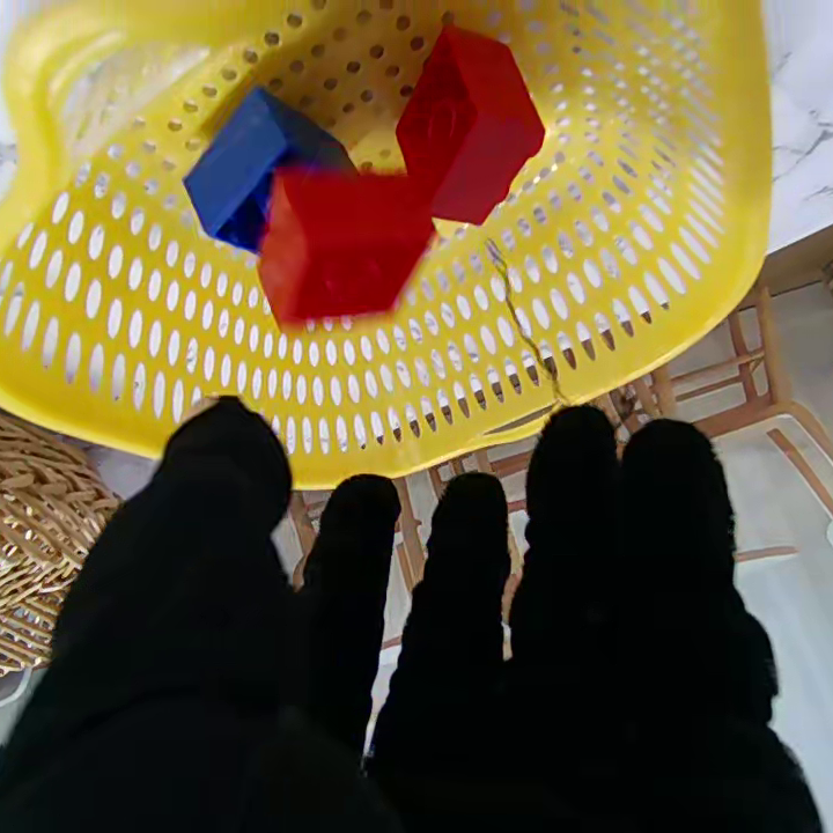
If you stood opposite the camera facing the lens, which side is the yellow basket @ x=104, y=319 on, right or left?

right

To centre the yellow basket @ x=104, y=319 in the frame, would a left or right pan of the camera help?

left

